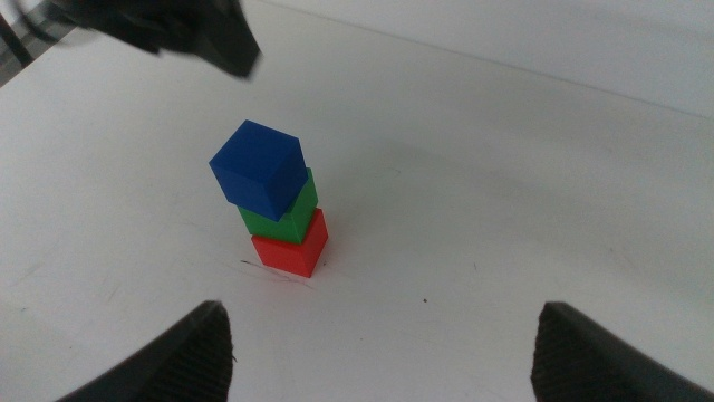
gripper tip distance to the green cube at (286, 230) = 31.4 centimeters
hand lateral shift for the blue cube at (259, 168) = 7.8 centimeters to the left
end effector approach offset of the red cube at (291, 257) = 31.0 centimeters
